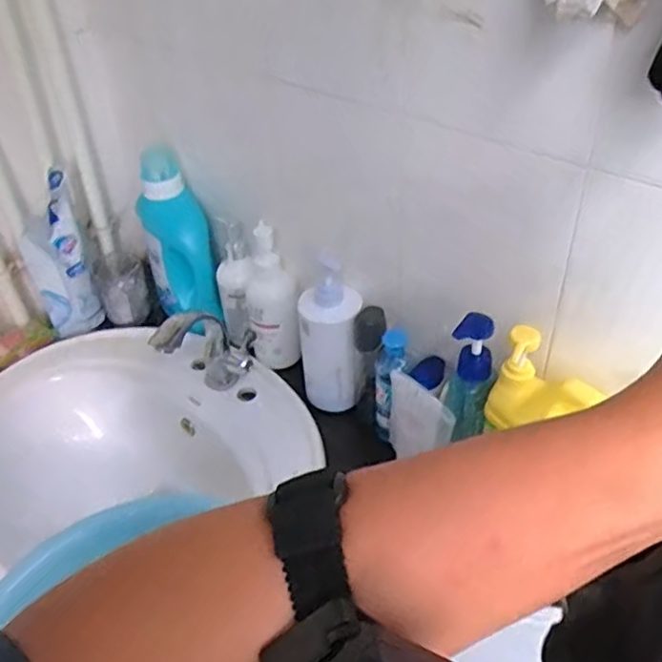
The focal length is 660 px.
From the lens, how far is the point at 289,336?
94.6cm

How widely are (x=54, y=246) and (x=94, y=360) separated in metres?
0.18

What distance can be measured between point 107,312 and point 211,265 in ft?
0.67

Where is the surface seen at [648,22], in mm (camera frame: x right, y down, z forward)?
(228, -222, 473)

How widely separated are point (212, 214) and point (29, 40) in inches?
13.04

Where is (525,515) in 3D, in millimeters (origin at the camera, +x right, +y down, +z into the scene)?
(56, 54, 191)

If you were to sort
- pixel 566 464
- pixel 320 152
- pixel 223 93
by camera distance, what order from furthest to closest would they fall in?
pixel 223 93 > pixel 320 152 > pixel 566 464

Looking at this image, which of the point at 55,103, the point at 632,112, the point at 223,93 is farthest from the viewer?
the point at 223,93

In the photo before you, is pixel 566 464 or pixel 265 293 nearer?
pixel 566 464

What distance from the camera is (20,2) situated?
85.9cm

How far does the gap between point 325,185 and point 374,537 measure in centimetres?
70.0

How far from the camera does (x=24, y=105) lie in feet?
3.04

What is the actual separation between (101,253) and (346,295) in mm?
498

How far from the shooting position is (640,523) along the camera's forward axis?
0.622 ft

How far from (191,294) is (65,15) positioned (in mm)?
426

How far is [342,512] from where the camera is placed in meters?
0.21

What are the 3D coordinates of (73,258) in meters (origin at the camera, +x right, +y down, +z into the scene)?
(-0.389, -0.111, 0.996)

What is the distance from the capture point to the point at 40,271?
988 millimetres

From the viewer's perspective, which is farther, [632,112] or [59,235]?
[59,235]

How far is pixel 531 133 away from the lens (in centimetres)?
58.0

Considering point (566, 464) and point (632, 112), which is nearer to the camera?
point (566, 464)

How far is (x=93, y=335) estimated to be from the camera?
1036 millimetres

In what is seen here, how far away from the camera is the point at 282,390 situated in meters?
0.93
